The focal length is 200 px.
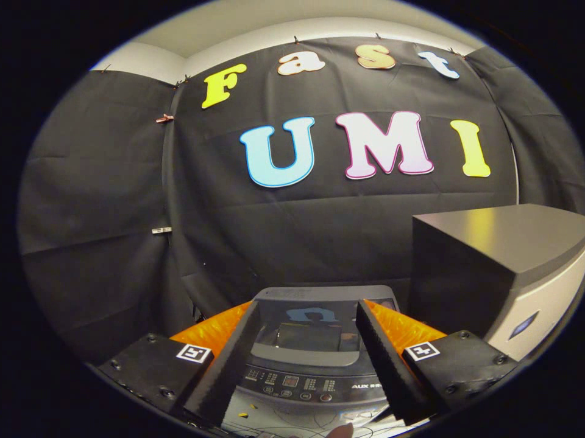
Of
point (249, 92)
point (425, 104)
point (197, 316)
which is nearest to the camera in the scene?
point (425, 104)

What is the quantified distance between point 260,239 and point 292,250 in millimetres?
144

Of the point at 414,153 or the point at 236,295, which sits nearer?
the point at 414,153

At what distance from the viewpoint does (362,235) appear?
70.4 centimetres

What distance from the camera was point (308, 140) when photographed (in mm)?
723

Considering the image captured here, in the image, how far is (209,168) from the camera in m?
0.862

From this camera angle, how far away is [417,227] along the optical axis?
32.3 centimetres

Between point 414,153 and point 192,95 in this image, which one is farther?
point 192,95

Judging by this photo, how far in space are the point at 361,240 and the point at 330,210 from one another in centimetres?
17.5

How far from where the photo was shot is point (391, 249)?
2.216 ft

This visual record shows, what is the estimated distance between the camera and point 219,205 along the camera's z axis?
866 millimetres

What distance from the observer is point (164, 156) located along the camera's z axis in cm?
91.2

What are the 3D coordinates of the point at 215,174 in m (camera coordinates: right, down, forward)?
(-0.358, -0.238, 0.855)

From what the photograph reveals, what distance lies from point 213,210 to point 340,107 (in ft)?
2.476

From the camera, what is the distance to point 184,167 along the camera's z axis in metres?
0.910

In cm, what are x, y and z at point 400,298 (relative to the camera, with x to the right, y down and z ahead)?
(44.3, 38.0, 67.7)

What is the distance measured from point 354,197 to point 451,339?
26.80 inches
